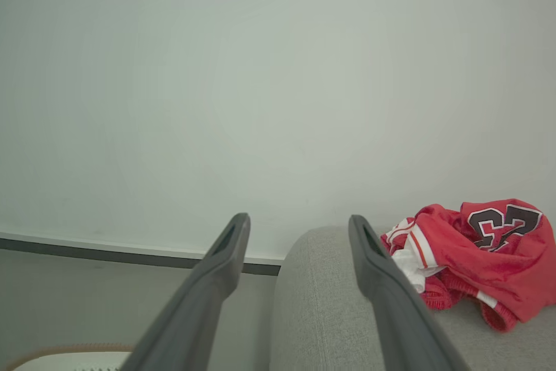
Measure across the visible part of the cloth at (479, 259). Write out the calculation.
Actual size: about 16.3 cm
Edges: (455, 210), (512, 328)
Apparent size = sqrt((512 - 455)^2 + (328 - 210)^2) = 131 px
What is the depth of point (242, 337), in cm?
62.1
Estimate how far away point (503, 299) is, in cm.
25.3
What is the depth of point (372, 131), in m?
0.65
